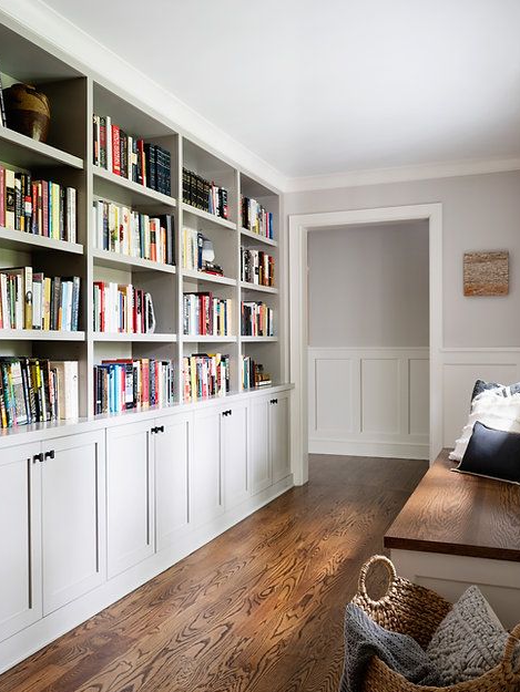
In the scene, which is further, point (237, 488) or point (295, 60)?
point (237, 488)

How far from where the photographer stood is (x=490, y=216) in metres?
5.21

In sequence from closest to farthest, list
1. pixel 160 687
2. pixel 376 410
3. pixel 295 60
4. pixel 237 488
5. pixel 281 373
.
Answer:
1. pixel 160 687
2. pixel 295 60
3. pixel 237 488
4. pixel 281 373
5. pixel 376 410

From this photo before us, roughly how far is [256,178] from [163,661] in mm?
3466

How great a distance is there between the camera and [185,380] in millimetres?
4000

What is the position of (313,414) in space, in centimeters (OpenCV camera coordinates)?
(55, 72, 732)

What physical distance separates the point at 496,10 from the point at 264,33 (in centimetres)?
96

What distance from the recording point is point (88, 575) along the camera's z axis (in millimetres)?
2918

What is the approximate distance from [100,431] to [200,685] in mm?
1099

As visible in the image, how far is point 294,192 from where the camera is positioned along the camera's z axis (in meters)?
5.69

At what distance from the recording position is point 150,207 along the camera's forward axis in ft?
12.9

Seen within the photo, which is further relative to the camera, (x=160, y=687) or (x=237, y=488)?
(x=237, y=488)

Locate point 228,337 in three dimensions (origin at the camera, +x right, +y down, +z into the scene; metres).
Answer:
(-0.21, -0.06, 4.59)

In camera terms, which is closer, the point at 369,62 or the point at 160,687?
the point at 160,687

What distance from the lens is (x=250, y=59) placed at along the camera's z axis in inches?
130

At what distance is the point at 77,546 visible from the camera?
284 cm

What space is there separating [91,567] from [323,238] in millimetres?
4990

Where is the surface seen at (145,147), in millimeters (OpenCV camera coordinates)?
(-610, -1061, 3643)

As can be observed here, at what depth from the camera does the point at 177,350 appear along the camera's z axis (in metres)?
3.88

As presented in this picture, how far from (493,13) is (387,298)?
4.26 metres

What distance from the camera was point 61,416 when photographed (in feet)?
9.50

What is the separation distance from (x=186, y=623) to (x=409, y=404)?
4.49 metres

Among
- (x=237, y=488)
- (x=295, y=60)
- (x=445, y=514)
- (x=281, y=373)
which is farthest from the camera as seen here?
(x=281, y=373)
